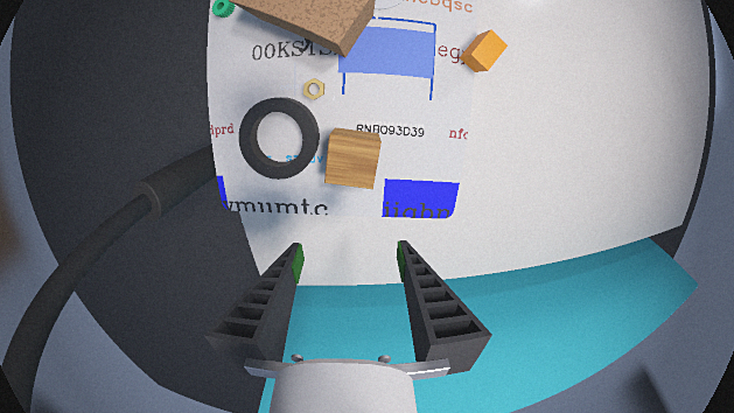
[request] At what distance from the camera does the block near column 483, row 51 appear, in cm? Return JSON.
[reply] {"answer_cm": 23.9}
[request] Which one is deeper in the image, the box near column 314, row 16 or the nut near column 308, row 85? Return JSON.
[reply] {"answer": "nut"}
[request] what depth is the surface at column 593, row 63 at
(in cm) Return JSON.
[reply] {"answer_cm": 25.7}
